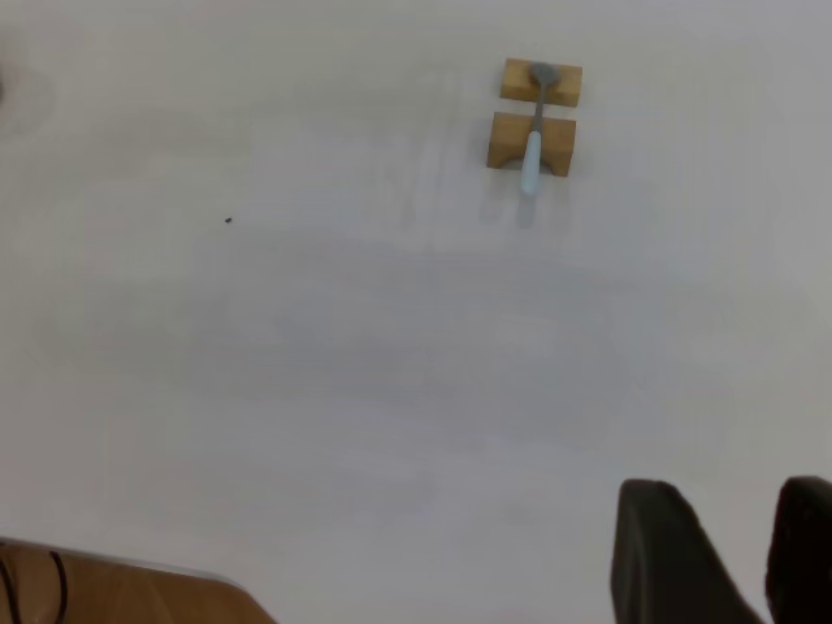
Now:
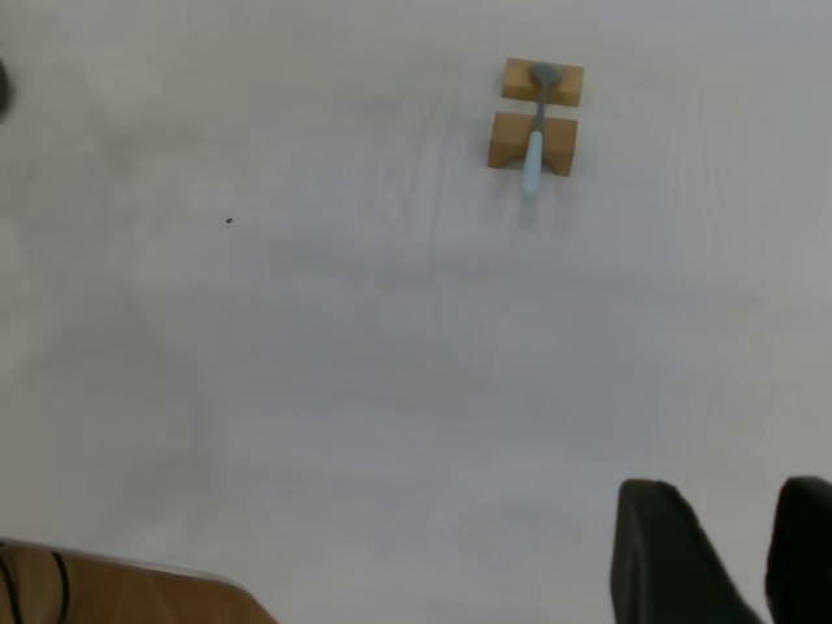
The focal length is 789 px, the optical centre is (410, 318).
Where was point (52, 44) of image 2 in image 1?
[51, 46]
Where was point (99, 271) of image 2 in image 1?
[98, 271]
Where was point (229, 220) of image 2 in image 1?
[228, 220]
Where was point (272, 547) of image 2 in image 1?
[271, 548]
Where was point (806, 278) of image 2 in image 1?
[805, 278]
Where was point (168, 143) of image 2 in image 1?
[167, 144]
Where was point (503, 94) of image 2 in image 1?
[502, 94]
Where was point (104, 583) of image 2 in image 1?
[103, 583]
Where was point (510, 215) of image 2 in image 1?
[508, 215]
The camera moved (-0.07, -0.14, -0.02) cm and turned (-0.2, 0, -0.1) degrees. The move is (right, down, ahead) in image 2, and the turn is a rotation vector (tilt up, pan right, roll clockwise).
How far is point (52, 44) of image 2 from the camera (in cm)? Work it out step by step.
Same point in image 1: (51, 46)
Lens distortion: small
Corrected for the turn = (51, 46) rotated by (0.2, 0, 0.1) degrees = (51, 42)
Parallax in y = 42 − 44 = -2 px, too small to triangulate
Depth by eye ≈ 64.8 cm
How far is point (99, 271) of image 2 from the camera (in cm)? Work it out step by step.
Same point in image 1: (98, 271)
Lens distortion: small
Corrected for the turn = (98, 271) rotated by (0.2, 0, 0.1) degrees = (98, 268)
Parallax in y = 268 − 271 = -3 px, too small to triangulate
Depth by eye ≈ 54.1 cm
